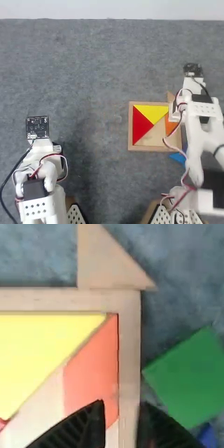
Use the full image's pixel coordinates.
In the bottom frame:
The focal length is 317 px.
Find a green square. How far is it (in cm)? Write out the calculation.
Location: (194, 377)
Edges: (173, 347), (218, 414)
Apparent size = sqrt((218 - 173)**2 + (414 - 347)**2) = 81 px
Physical size ~ 3.7 cm
Distance from the camera = focal length * physical size / apparent size = 317 * 3.7 / 81 = 14.5 cm
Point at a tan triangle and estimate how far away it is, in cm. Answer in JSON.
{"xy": [103, 262], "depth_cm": 14.2}
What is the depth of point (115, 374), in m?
0.147
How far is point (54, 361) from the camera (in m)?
0.146
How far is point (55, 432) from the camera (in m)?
0.105
